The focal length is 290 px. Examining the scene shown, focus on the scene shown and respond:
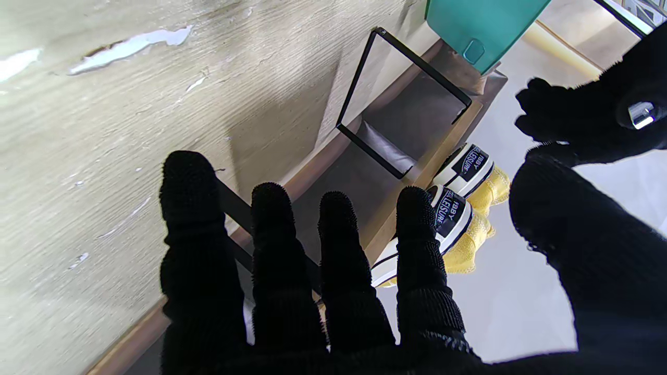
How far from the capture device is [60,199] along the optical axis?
153 mm

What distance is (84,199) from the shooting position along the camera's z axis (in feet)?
0.545

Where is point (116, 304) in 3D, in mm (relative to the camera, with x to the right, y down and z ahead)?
(-231, 124, 291)

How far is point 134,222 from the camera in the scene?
221mm

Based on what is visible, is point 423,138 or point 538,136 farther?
point 423,138

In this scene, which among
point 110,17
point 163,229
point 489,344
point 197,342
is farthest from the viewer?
point 489,344

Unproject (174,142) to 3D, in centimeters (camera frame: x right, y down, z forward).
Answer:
(-11.6, -3.0, 19.8)

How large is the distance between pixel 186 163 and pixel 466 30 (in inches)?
19.80

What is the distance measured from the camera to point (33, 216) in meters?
0.145

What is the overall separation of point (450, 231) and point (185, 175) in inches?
7.36

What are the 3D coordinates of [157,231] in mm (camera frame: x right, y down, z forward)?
(-168, 43, 261)

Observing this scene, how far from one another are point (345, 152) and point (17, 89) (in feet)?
1.590

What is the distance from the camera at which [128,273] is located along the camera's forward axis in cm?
26.7

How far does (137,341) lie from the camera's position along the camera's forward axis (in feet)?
1.194

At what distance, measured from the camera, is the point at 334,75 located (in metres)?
0.358

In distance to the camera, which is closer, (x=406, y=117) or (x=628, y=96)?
(x=628, y=96)

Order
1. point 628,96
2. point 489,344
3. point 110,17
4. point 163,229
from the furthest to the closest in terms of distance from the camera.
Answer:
point 489,344
point 163,229
point 628,96
point 110,17

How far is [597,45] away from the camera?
88.8 cm

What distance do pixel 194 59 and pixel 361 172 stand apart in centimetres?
42.1

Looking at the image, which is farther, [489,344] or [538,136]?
[489,344]

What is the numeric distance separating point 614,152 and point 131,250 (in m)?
0.398

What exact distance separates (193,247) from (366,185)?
0.486 meters

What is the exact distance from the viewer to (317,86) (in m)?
0.335
